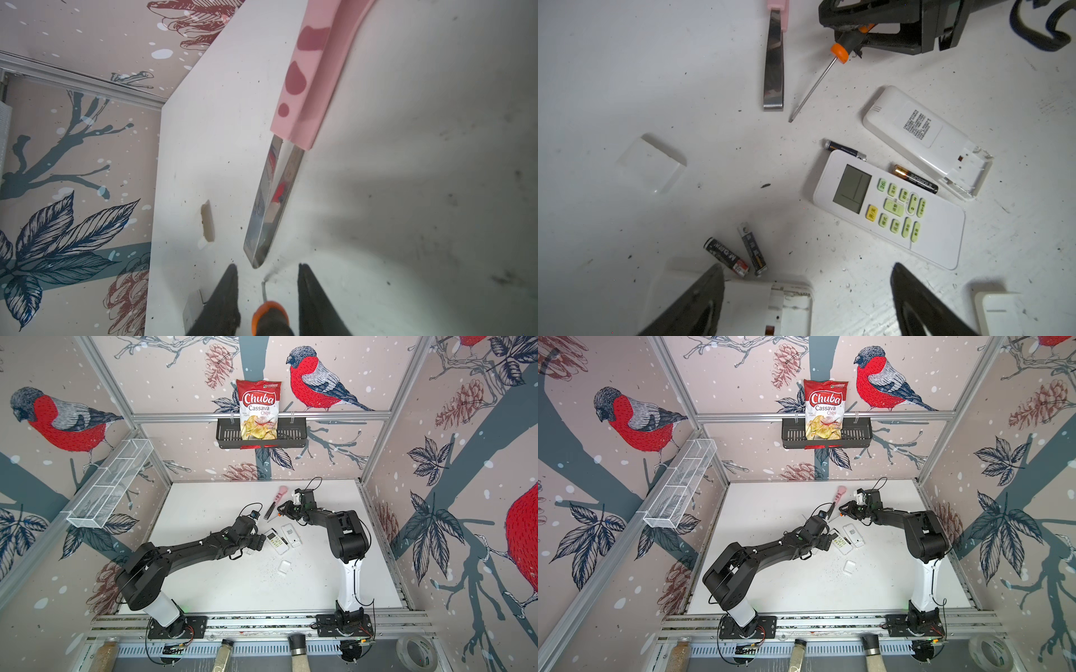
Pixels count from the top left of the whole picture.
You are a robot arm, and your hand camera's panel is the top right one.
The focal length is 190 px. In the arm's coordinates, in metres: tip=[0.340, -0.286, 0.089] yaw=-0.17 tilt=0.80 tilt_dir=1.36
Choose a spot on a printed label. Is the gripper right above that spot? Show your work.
Printed label: pixel (925, 136)
Going straight down, the gripper lands at: (800, 256)
Offset right in the image ≈ 0.123 m
Offset up in the image ≈ 0.101 m
Image right, in the arm's axes = (cos(yaw), sin(yaw)) = (cos(-0.17), sin(-0.17)) = (0.986, -0.169)
Image up, in the arm's axes = (-sin(yaw), cos(yaw)) = (0.169, 0.986)
Move = offset right × image right + offset up × image up = 0.123 × (0.986, -0.169) + 0.101 × (0.169, 0.986) = (0.138, 0.079) m
New position = tip + move = (0.340, -0.286) + (0.138, 0.079) = (0.478, -0.207) m
Length of the move = √(0.138² + 0.079²) = 0.159 m
Lined up (within 0.02 m)? 0.159 ≥ 0.02, so no
